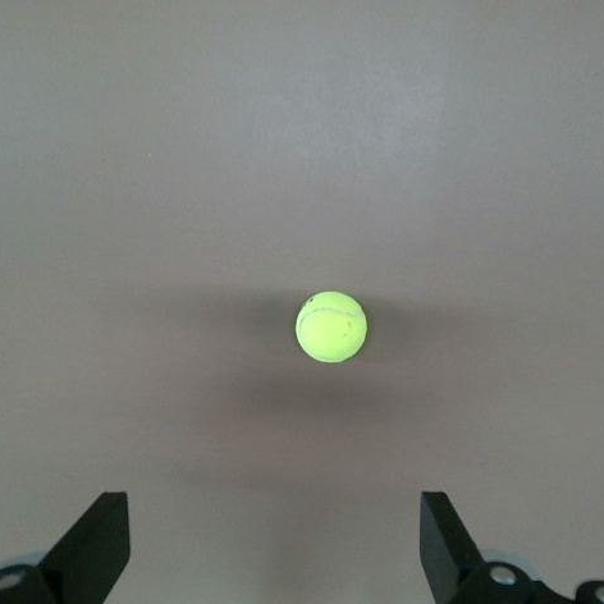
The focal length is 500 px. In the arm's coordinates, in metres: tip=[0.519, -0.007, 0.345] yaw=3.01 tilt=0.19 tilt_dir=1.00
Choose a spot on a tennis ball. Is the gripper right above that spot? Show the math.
Tennis ball: pixel (330, 326)
Where the gripper would land: (322, 296)
Gap right in the picture ≈ 0.008 m
Gap up in the picture ≈ -0.025 m
Picture right, in the arm's axes = (cos(yaw), sin(yaw)) = (cos(3.01), sin(3.01)) = (-0.991, 0.131)
Picture up, in the arm's axes = (-sin(yaw), cos(yaw)) = (-0.131, -0.991)
Move = gap right * picture right + gap up * picture up = 0.008 * (-0.991, 0.131) + (-0.025) * (-0.131, -0.991) = (-0.005, 0.026) m
New position = tip + move = (0.519, -0.007) + (-0.005, 0.026) = (0.514, 0.019) m
Length of the move = sqrt((-0.005)^2 + 0.026^2) = 0.026 m
Lined up (within 0.02 m)? 0.026 >= 0.02, so no
